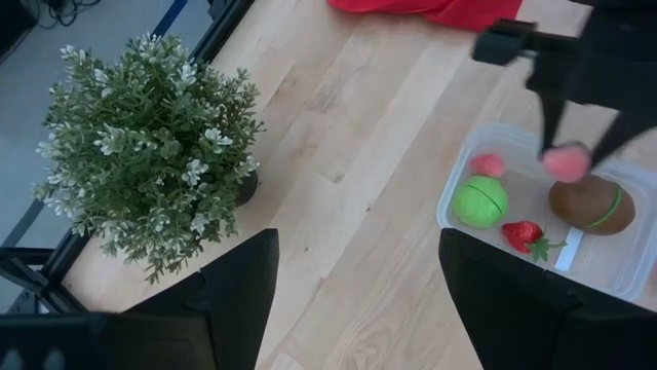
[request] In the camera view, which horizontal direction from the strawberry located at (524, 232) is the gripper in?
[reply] Left.
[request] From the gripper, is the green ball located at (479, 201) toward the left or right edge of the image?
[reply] Right.
